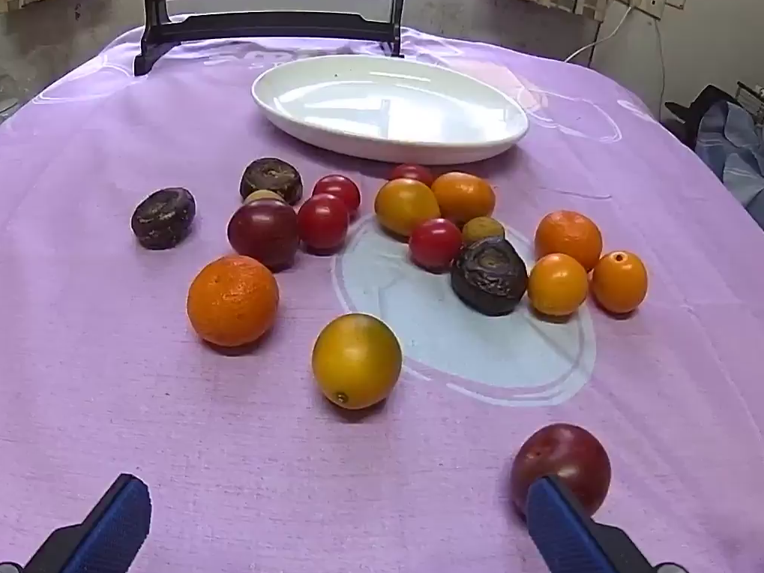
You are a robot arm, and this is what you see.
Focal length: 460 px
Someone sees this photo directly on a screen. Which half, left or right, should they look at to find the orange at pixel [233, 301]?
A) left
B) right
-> A
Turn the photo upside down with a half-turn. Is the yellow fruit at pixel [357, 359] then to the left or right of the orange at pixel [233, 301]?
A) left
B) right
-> A
